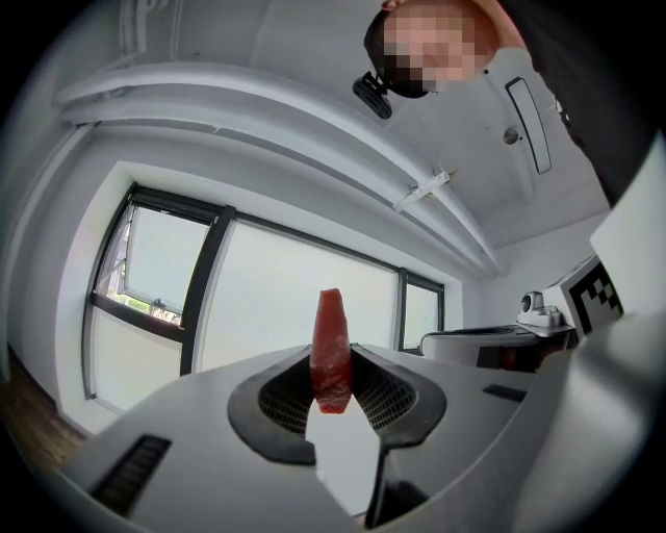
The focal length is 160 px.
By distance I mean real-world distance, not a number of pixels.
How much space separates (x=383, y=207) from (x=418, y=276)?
97.2cm

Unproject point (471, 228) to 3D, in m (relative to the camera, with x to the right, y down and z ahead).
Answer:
(1.122, -0.319, 1.014)

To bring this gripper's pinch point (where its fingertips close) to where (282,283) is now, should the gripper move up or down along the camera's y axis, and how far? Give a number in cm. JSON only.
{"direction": "down", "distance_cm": 6.0}

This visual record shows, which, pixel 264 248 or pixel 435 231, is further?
pixel 435 231

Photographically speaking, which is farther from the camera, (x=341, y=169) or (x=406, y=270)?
(x=406, y=270)

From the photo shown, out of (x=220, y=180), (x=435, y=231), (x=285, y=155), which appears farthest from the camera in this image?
(x=435, y=231)

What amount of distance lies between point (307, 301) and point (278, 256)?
38.9cm

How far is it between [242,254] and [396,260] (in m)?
1.27

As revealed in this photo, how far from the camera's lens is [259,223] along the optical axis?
3.369 ft

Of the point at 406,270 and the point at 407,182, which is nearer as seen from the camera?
the point at 407,182

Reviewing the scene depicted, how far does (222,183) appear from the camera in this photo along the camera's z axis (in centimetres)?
70.5

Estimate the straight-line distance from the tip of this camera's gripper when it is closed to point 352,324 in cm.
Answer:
122.2

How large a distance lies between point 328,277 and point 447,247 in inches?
48.76

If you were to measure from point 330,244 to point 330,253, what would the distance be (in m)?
0.09

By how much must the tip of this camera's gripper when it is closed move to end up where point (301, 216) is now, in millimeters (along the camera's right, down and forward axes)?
(-211, -378, 839)

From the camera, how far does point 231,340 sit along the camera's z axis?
0.84m

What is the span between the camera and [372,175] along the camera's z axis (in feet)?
2.63

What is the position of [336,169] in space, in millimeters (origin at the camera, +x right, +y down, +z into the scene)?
(17, -551, 794)

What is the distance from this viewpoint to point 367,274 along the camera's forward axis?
1.43 m

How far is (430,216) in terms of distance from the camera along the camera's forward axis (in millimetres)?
1015

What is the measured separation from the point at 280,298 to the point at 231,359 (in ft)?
1.72

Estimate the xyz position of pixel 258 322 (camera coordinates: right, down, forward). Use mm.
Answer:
(-493, 359, 945)

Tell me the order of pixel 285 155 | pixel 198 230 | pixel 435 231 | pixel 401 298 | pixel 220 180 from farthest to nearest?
pixel 401 298 → pixel 435 231 → pixel 198 230 → pixel 285 155 → pixel 220 180

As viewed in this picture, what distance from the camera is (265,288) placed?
1013mm

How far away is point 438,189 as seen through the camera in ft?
2.60

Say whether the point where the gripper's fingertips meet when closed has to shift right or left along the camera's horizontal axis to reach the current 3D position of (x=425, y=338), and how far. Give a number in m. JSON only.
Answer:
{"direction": "right", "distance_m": 0.084}

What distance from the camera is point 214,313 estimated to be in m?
0.83
